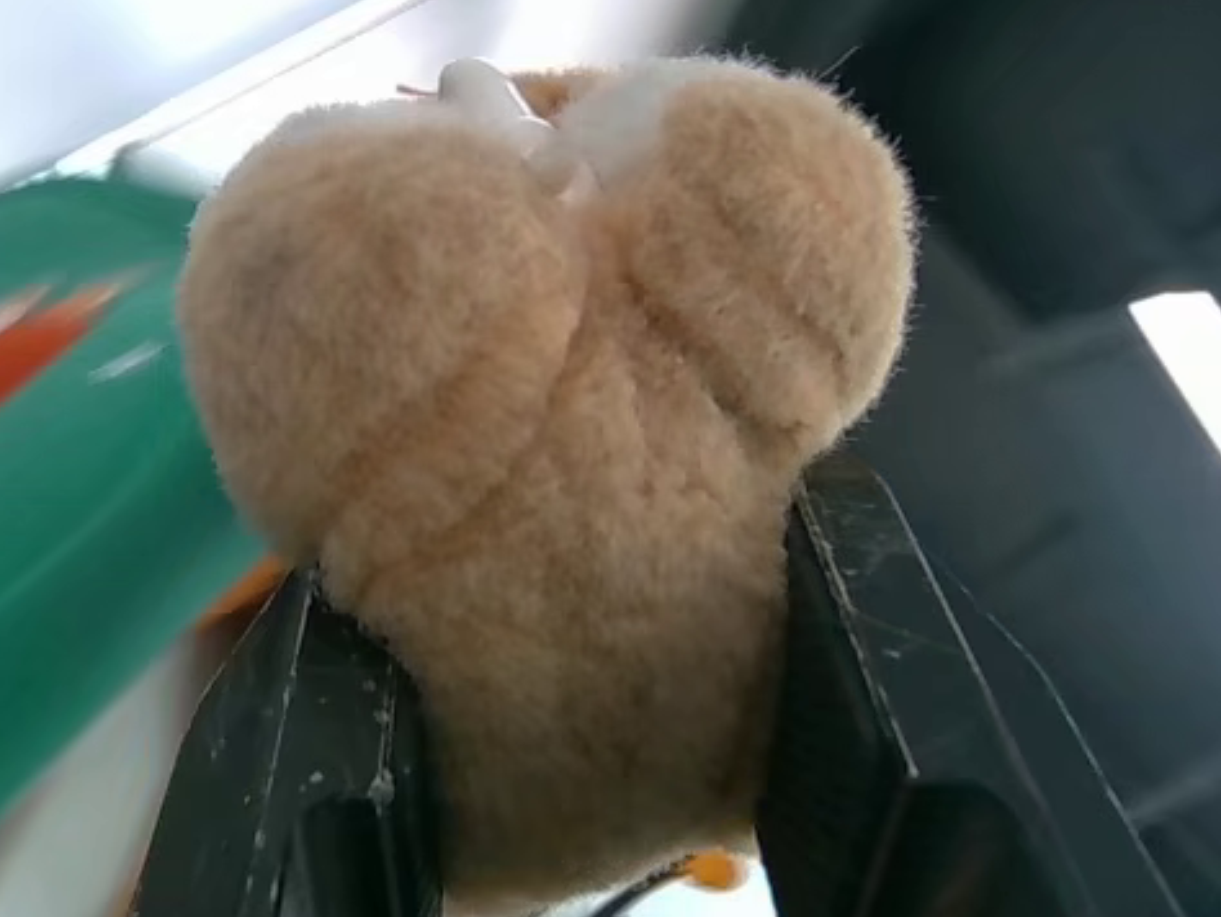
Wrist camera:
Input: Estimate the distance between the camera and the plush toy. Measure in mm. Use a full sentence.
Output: The depth of the plush toy is 68 millimetres.
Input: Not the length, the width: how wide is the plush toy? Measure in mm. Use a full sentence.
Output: The span of the plush toy from edge to edge is 48 millimetres.
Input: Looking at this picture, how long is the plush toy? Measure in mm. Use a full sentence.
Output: A ruler laid along the plush toy would read about 76 millimetres.
